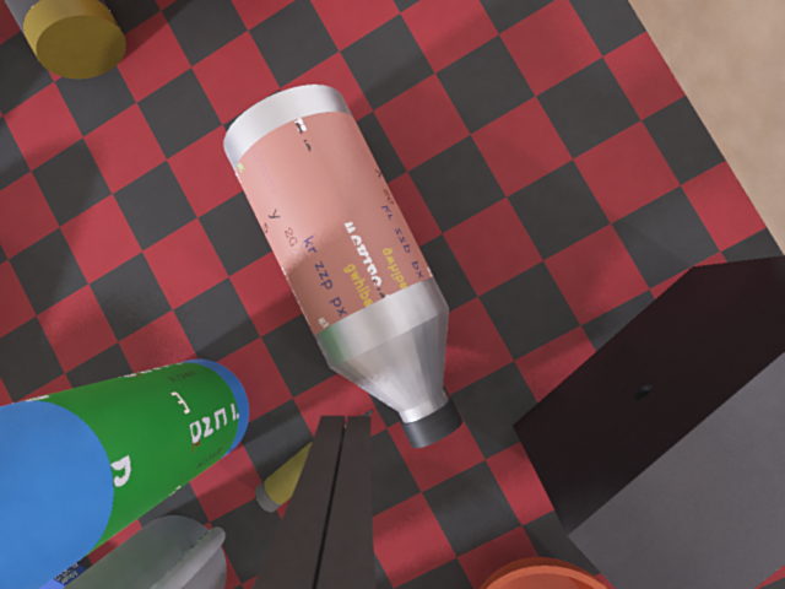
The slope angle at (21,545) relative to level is 64 deg.
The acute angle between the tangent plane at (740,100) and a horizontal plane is 90 deg.
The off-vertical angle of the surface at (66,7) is 59 deg.
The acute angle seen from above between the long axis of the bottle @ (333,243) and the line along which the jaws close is 62 deg.
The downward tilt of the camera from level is 83 deg.
